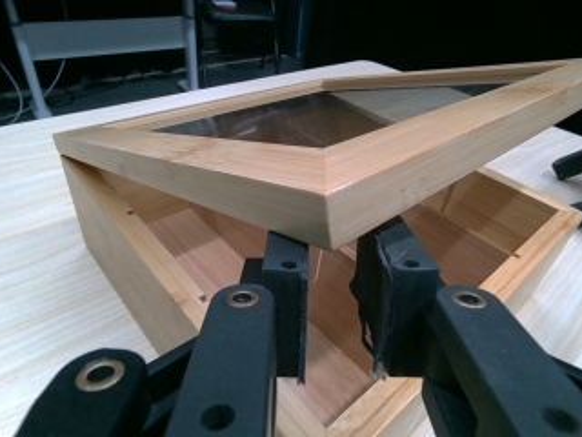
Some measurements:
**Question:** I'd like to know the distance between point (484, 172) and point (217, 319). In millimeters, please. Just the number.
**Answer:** 256

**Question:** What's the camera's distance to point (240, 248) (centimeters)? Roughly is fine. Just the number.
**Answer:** 29

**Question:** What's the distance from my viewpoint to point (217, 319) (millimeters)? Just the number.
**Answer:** 66

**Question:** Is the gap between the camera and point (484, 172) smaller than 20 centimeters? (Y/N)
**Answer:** N

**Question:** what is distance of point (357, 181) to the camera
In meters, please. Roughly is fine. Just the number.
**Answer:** 0.08

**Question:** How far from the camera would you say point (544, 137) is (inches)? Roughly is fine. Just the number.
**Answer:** 21

